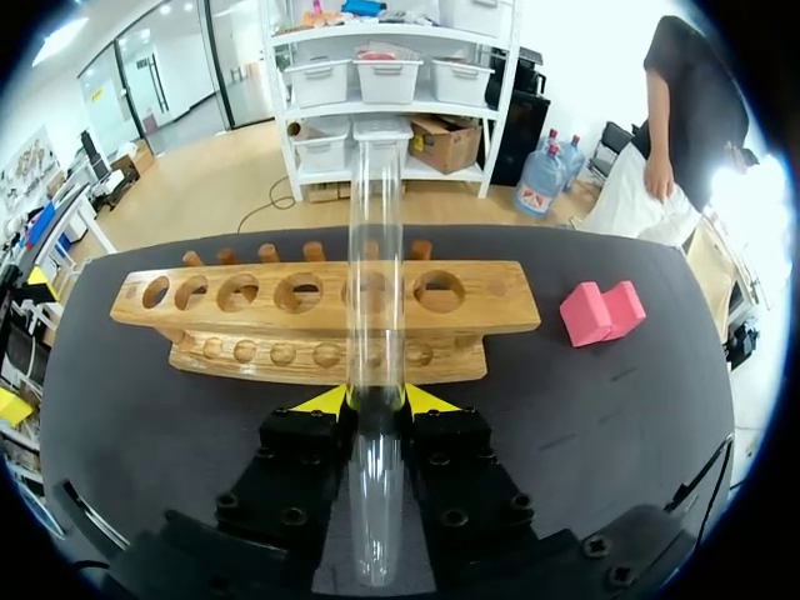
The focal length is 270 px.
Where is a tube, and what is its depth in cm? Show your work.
Position in the image: (376, 336)
Edges: (347, 365), (403, 364)
Apparent span = sqrt((403 - 347)**2 + (365 - 364)**2) = 56 px
Actual span ~ 2.0 cm
Depth = focal length * actual span / apparent span = 270 * 2.0 / 56 = 9.6 cm
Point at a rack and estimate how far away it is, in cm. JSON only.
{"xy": [293, 113], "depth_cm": 100.9}
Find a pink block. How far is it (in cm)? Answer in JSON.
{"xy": [584, 313], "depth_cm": 16.6}
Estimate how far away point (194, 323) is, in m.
0.100
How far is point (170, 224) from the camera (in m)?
1.469
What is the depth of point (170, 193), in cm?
171.8
